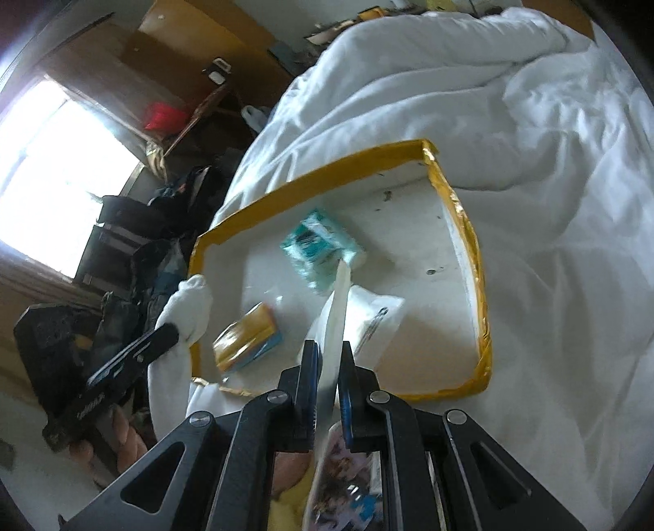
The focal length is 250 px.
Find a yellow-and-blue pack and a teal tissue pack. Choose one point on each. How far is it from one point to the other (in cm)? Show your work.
Yellow-and-blue pack: pixel (247, 337), depth ≈ 22.3 cm
Teal tissue pack: pixel (317, 249), depth ≈ 21.8 cm
Gap across the image ≈ 10.3 cm
Depth gap = 22.3 − 21.8 = 0.5 cm
Straight-line distance = √(gap across the image² + depth gap²) = √(10.3² + 0.5²) = 10.3 cm
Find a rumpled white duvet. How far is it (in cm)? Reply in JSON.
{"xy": [511, 123], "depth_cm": 24.9}
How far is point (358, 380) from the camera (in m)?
0.092
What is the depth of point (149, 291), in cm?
112.0
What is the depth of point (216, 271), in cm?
30.5
